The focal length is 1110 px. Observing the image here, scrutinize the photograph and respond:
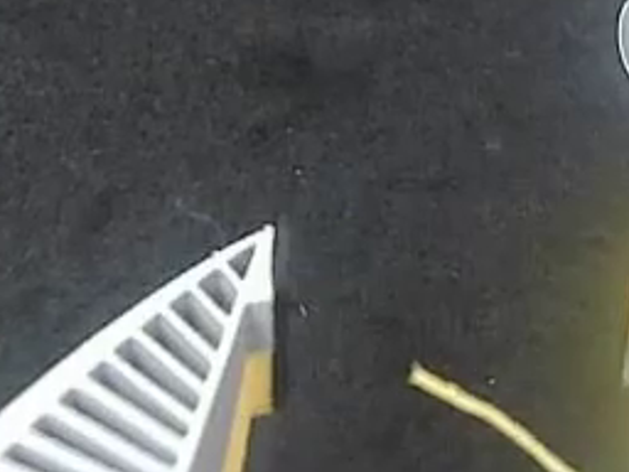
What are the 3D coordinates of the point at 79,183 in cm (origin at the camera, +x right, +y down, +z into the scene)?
(-4.0, -0.9, 19.5)

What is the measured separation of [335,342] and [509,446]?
3.3 cm

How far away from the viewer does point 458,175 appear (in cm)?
20.3

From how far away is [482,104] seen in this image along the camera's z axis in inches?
8.30

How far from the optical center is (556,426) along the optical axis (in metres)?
0.185

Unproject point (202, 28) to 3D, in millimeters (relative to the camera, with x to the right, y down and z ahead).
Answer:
(-21, -39, 211)

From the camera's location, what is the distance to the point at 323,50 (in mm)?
212

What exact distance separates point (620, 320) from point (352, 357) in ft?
0.157

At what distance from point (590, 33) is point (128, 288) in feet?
0.345

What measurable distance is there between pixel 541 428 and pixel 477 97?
0.210ft

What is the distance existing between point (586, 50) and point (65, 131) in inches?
4.02

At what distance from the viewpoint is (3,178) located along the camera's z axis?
0.634 ft

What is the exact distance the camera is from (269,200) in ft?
0.646

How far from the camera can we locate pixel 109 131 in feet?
0.653

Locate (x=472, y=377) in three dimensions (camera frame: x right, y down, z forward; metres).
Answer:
(0.026, 0.023, 0.187)

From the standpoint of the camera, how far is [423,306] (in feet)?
0.629

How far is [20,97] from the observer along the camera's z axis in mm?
200
